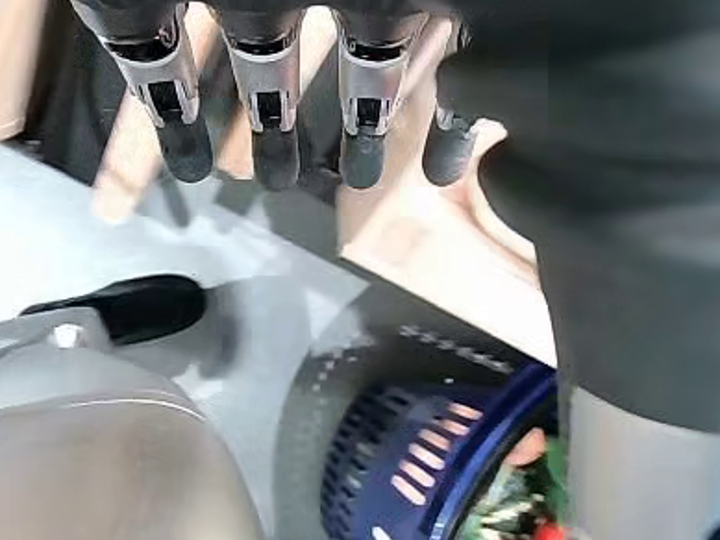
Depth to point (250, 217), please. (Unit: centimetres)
From the viewpoint of this photo, point (250, 217) is 64.2 centimetres away.
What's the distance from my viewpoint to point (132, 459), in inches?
In camera coordinates, point (132, 459) has a depth of 6.6 inches.
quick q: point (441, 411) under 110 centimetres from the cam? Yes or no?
yes
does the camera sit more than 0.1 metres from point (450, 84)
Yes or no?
no
